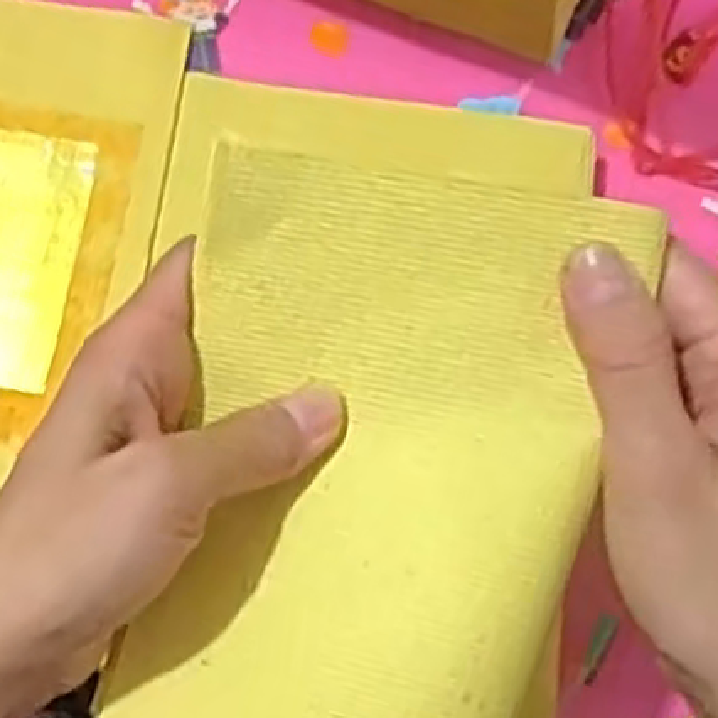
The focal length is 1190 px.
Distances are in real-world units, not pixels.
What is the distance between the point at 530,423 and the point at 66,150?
10.18 inches

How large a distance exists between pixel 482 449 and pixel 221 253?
3.32 inches

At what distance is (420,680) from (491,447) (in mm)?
61

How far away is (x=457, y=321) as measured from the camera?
1.021 feet

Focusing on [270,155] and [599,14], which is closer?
[270,155]

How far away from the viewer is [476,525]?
0.304 meters

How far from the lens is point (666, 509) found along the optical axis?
0.285 meters

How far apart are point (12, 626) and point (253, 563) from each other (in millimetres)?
70

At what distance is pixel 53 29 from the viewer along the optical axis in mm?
494

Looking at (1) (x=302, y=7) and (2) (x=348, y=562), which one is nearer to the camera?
(2) (x=348, y=562)

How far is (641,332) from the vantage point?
0.290 meters

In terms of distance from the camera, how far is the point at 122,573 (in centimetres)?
27.4

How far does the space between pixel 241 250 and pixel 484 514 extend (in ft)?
0.302

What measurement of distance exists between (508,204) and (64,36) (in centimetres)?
26.6

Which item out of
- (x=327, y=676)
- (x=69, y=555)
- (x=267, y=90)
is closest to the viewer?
(x=69, y=555)

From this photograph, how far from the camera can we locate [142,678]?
0.309 meters

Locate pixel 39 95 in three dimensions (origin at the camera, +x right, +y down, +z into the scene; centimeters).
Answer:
(-13.3, -11.0, 48.4)

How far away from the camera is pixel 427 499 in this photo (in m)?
0.308

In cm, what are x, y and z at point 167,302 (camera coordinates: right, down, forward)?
(-5.0, -1.5, 31.0)

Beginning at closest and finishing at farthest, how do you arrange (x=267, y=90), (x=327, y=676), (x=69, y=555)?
1. (x=69, y=555)
2. (x=327, y=676)
3. (x=267, y=90)

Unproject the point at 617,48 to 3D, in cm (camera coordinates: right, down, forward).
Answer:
(10.8, -13.0, 50.8)

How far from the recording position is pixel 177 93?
1.600ft
